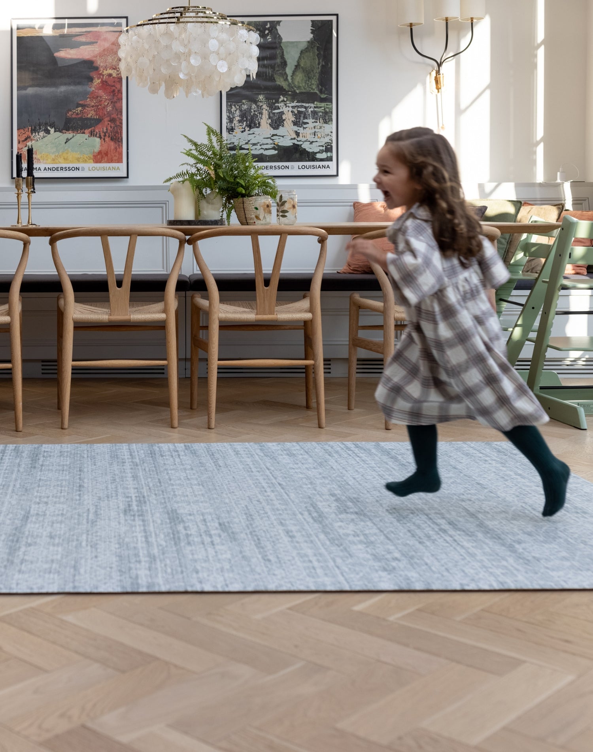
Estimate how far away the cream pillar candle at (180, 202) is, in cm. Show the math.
Edge pixels: (182, 181), (182, 219)
Actual span ≈ 17.5 cm
Span in pixels = 219 - 181 = 38 px
Focal length ≈ 840 px
Depth = focal length × actual span / span in pixels = 840 × 17.5 / 38 = 386.8 cm
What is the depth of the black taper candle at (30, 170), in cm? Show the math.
Edge pixels: (29, 146), (30, 194)
Actual span ≈ 21.7 cm
Span in pixels = √((30 - 29)² + (194 - 146)²) = 48 px
Depth = focal length × actual span / span in pixels = 840 × 21.7 / 48 = 379.8 cm
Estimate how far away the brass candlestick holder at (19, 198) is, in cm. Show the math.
Edge pixels: (18, 177), (18, 225)
Actual span ≈ 22.3 cm
Span in pixels = 225 - 177 = 48 px
Depth = focal length × actual span / span in pixels = 840 × 22.3 / 48 = 390.2 cm
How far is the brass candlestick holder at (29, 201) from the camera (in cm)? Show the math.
Edge pixels: (29, 175), (32, 226)
Actual span ≈ 23.1 cm
Span in pixels = √((32 - 29)² + (226 - 175)²) = 51 px
Depth = focal length × actual span / span in pixels = 840 × 23.1 / 51 = 380.5 cm
